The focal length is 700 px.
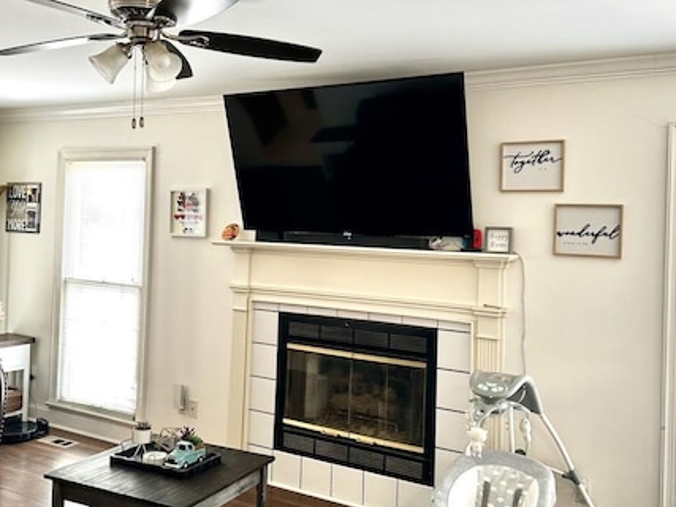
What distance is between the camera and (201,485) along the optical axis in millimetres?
2903

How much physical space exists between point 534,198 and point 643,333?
2.70ft

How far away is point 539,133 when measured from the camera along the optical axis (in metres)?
3.64

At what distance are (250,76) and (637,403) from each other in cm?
265

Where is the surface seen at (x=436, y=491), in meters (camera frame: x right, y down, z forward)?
(0.43, 1.06, 3.20)

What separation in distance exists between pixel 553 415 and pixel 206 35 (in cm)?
254

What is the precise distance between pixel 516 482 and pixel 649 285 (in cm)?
111

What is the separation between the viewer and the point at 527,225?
3675mm

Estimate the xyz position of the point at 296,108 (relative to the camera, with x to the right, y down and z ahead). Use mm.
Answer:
(-236, -826, 3942)

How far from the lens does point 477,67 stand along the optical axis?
366cm

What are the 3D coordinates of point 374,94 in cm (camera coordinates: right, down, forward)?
(19, -84, 366)

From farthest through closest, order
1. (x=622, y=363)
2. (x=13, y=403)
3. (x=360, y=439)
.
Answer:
(x=13, y=403)
(x=360, y=439)
(x=622, y=363)

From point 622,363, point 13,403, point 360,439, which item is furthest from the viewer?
point 13,403

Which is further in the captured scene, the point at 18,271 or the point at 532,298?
the point at 18,271

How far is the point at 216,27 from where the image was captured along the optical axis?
3.00 meters

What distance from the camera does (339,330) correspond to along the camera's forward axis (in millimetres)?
4224

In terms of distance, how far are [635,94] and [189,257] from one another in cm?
291

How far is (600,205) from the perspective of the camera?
11.4 feet

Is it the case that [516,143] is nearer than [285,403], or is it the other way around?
[516,143]

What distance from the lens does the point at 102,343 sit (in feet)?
17.0

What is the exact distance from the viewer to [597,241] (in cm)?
350

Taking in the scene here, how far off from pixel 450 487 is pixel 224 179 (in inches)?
95.4

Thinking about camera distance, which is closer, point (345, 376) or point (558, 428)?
point (558, 428)
